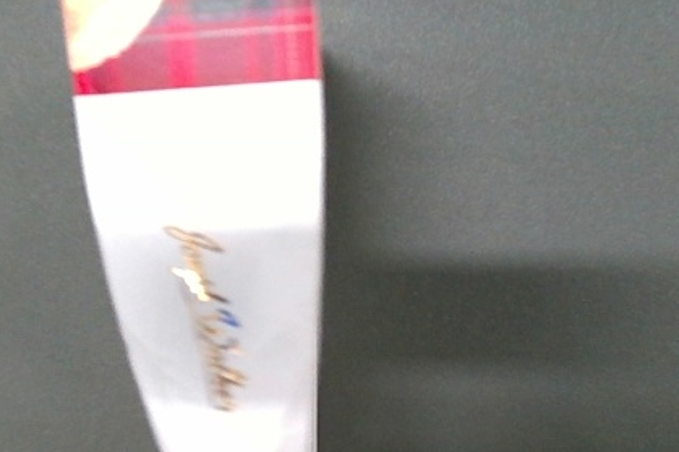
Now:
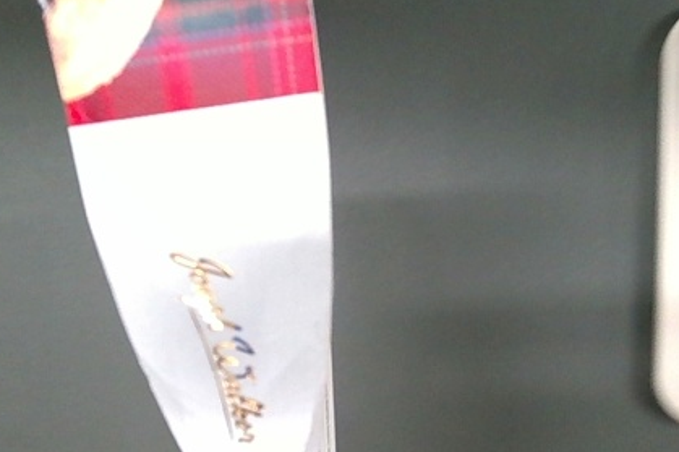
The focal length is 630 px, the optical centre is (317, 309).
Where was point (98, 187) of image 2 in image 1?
moved
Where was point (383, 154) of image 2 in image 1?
out of view
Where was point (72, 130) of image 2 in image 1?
moved
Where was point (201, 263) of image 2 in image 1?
moved
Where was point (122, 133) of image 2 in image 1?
moved
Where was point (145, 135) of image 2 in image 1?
moved
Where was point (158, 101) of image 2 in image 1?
moved
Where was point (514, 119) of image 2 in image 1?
out of view
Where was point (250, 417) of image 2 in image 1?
moved
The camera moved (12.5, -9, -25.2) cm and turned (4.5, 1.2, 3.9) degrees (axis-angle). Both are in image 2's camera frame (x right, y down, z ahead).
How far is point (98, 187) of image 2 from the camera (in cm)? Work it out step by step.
Same point in image 1: it moved, so can't triangulate
Depth by eye ≈ 10.2 cm
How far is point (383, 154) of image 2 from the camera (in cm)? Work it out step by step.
Same point in image 1: out of view, so can't triangulate
Depth by eye ≈ 40.2 cm
